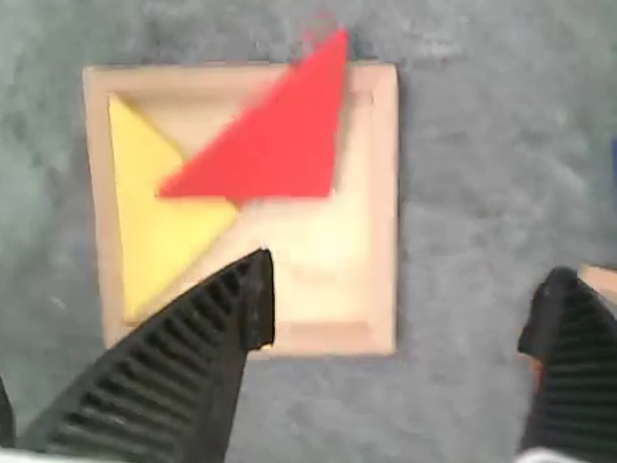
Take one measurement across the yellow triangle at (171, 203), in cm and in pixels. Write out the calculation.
True size ≈ 4.3 cm
Endpoints: (117, 208), (221, 200)
Size in the image = √((221 − 117)² + (208 − 200)²) = 104 px
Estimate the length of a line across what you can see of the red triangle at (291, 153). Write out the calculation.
True size ≈ 4.8 cm
Endpoints: (246, 105), (329, 194)
Size in the image = √((329 − 246)² + (194 − 105)²) = 122 px
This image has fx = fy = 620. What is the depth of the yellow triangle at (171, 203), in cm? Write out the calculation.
Depth = focal length × true size / size in the image = 620 × 4.3 / 104 = 25.6 cm
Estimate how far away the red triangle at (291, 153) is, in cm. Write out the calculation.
Depth = focal length × true size / size in the image = 620 × 4.8 / 122 = 24.4 cm
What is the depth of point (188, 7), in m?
0.243
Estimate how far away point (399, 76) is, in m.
0.244
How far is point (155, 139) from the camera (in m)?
0.244
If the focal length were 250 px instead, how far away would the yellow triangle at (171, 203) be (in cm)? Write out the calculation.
Depth = focal length × true size / size in the image = 250 × 4.3 / 104 = 10.3 cm
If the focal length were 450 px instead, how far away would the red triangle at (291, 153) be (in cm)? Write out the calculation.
Depth = focal length × true size / size in the image = 450 × 4.8 / 122 = 17.7 cm
